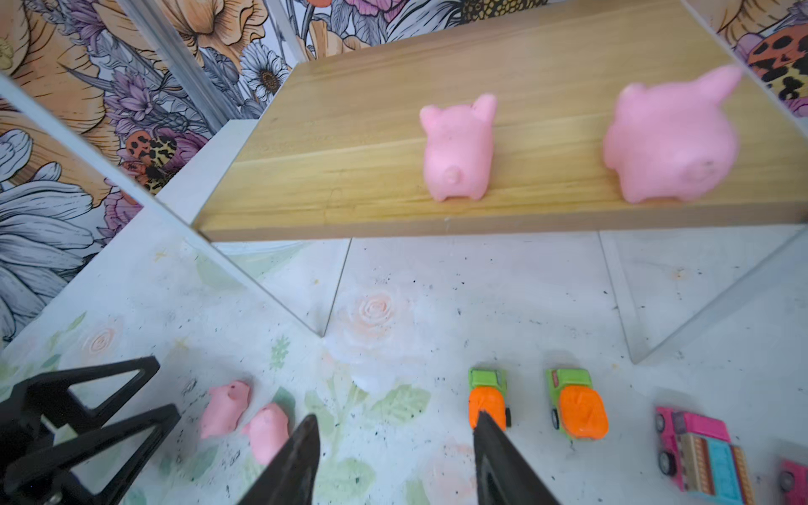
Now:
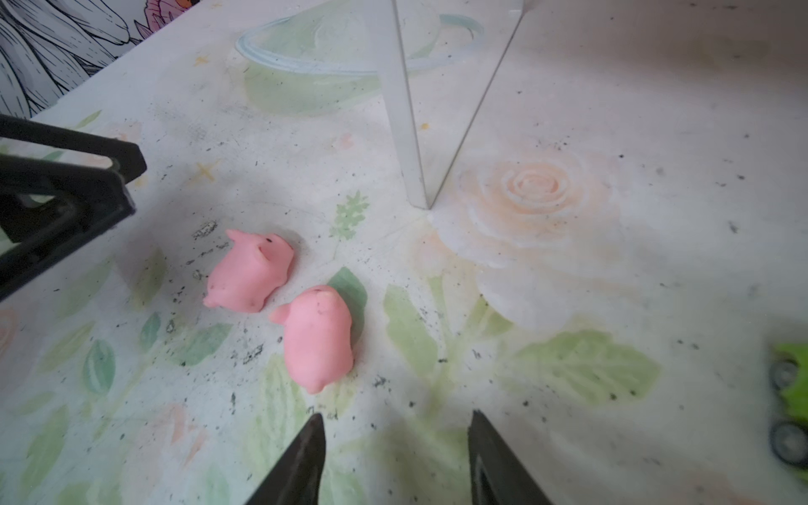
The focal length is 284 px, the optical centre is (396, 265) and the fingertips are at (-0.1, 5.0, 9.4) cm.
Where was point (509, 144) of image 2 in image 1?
[362, 284]
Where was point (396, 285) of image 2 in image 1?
[310, 389]
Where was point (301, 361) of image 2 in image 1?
[262, 452]
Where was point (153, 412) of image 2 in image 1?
out of view
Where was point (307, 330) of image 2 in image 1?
[262, 433]
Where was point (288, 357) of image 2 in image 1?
[255, 452]
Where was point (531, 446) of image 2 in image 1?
[380, 454]
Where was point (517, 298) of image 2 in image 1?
[370, 377]
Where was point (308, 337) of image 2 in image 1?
[263, 437]
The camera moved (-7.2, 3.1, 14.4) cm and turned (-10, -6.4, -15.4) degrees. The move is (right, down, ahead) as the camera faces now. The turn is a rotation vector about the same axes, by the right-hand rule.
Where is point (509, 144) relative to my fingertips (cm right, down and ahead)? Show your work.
In image 1: (362, 284)
Lens distortion: small
Corrected for the turn = (362, 284) rotated by (10, 6.4, 15.4) degrees = (396, 229)
Parallax in x = 396 - 509 = -113 px
Pixels from centre = 396 - 396 = 0 px
Depth = (focal length * move right - pixels from centre * move ahead) / parallax = (284 * (-7.2) - 0 * 14.4) / (-113) = (-2044.8 - 0) / (-113) = -2044.8 / (-113) = 18.1 cm
Right of the camera ≈ 7.3 cm
Down from the camera ≈ -7.3 cm
Offset = (right, down, depth) - fingertips = (7.3, -7.3, 18.1) - (-0.1, 5.0, 9.4) = (7.4, -12.3, 8.7) cm
Between the fingers? no
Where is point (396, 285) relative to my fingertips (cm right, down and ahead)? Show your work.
In image 1: (310, 389)
Lens distortion: small
Corrected for the turn = (310, 389) rotated by (10, 6.4, 15.4) degrees = (326, 311)
Parallax in x = 326 - 396 = -70 px
Pixels from centre = 326 - 396 = -70 px
Depth = (focal length * move right - pixels from centre * move ahead) / parallax = (284 * (-7.2) - (-70) * 14.4) / (-70) = (-2044.8 - (-1008)) / (-70) = -1036.8 / (-70) = 14.8 cm
Right of the camera = (x - centre x) * depth / focal length = (396 - 396) * 14.8 / 284 = 0.0 cm
Down from the camera = (y - centre y) * depth / focal length = (285 - 265) * 14.8 / 284 = 1.0 cm
Offset = (right, down, depth) - fingertips = (0.0, 1.0, 14.8) - (-0.1, 5.0, 9.4) = (0.1, -4.0, 5.4) cm
Between the fingers? no
